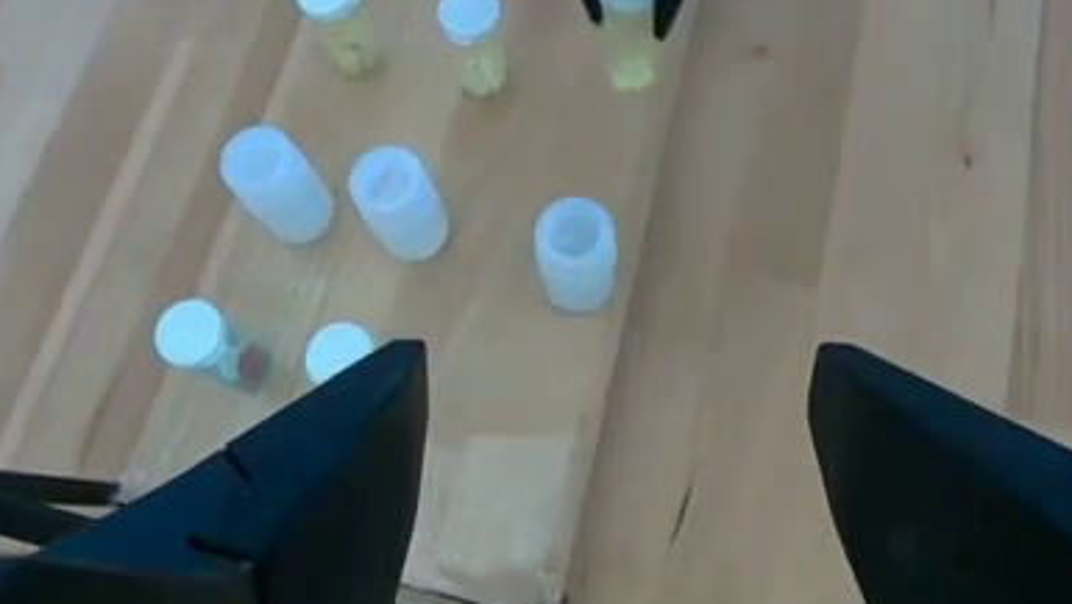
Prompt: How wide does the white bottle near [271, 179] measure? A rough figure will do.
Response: 33 millimetres

